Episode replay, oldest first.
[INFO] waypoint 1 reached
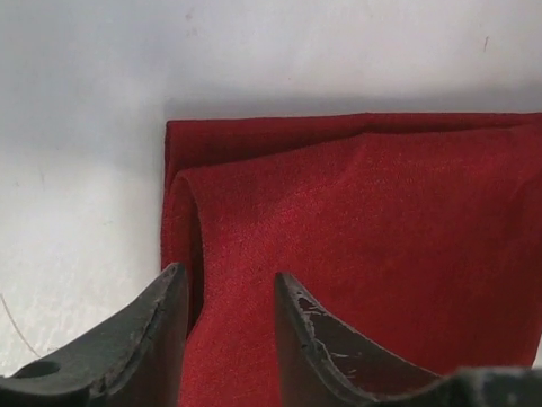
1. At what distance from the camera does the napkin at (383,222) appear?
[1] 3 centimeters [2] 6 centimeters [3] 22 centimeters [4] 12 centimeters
3
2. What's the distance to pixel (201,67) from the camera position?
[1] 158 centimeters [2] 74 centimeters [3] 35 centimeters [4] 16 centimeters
4
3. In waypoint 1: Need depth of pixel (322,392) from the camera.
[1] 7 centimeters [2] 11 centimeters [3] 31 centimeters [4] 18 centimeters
1
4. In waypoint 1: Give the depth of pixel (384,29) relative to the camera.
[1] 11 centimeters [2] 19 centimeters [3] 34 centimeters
2
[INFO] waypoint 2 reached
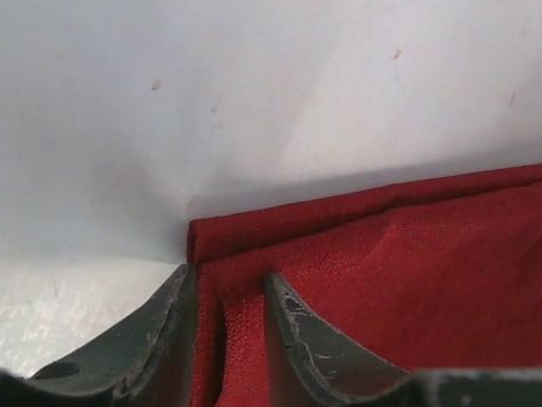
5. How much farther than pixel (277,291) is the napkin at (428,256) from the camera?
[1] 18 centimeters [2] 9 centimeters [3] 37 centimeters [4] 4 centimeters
2
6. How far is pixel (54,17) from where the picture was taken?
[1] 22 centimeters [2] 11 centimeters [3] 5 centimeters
2
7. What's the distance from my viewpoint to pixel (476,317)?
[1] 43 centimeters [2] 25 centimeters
2
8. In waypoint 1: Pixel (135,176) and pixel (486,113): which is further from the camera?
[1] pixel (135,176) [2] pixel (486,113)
2
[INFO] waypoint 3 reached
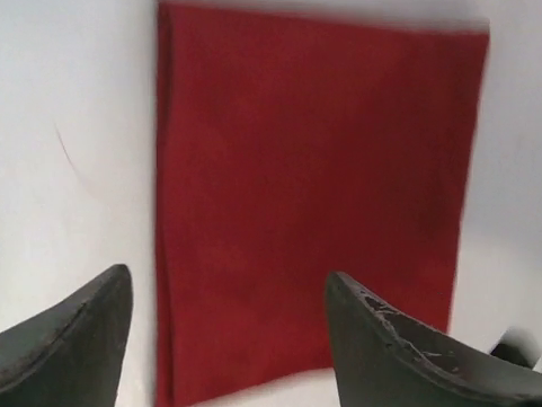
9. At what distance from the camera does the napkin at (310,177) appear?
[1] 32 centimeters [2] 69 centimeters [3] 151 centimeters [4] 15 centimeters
1
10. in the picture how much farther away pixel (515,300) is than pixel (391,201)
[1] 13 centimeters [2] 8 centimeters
1
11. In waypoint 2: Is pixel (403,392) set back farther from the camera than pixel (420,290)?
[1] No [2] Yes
1
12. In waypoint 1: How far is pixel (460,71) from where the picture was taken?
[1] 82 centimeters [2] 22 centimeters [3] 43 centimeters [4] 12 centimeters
2
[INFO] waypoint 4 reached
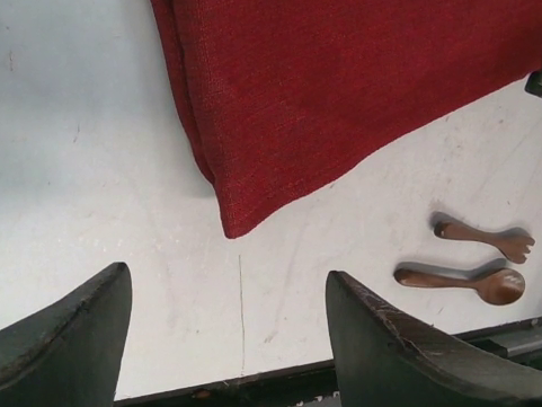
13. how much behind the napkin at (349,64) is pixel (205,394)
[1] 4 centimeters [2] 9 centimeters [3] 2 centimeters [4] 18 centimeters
1
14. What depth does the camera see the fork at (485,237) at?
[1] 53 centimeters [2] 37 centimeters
2
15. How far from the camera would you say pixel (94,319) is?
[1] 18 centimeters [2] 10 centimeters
2
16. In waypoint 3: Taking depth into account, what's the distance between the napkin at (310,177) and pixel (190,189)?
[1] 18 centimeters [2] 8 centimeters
2
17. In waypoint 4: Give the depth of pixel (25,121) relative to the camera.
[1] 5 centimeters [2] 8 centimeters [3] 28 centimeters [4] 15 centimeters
4
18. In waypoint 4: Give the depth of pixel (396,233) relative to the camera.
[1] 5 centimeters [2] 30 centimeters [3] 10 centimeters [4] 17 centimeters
2
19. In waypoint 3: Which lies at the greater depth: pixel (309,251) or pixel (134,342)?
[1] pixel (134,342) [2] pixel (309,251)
2
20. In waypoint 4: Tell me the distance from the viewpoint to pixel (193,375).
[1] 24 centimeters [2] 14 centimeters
1
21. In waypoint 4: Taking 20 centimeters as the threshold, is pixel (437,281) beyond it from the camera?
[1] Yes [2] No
1
